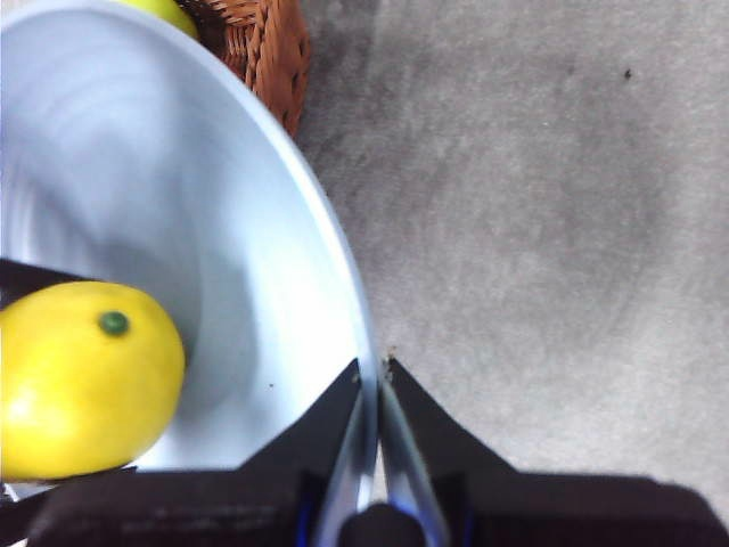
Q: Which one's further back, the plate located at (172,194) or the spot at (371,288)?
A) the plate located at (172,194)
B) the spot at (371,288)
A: B
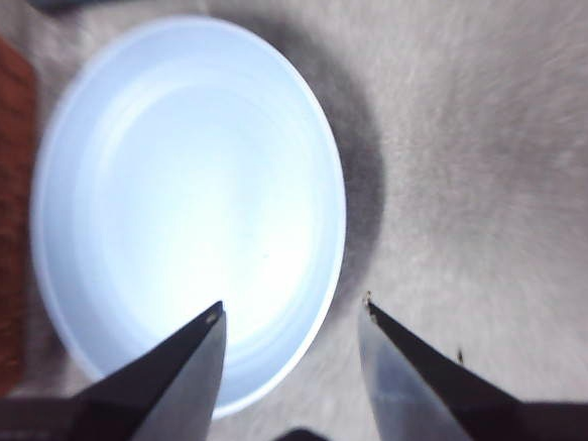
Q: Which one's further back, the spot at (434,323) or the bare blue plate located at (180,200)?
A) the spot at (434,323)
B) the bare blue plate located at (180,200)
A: B
